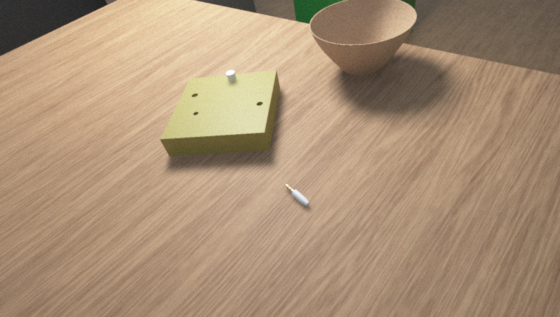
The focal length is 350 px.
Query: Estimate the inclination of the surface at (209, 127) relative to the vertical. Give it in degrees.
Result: approx. 90°
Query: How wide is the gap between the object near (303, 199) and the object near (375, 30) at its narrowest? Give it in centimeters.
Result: approx. 19 centimetres
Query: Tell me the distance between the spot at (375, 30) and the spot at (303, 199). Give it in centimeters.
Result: approx. 31 centimetres
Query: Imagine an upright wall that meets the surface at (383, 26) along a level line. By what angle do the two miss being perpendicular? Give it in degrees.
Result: approx. 58°
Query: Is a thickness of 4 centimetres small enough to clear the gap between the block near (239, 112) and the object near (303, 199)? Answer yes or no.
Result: yes
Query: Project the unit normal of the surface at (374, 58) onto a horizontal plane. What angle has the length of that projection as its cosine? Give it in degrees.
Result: approx. 30°
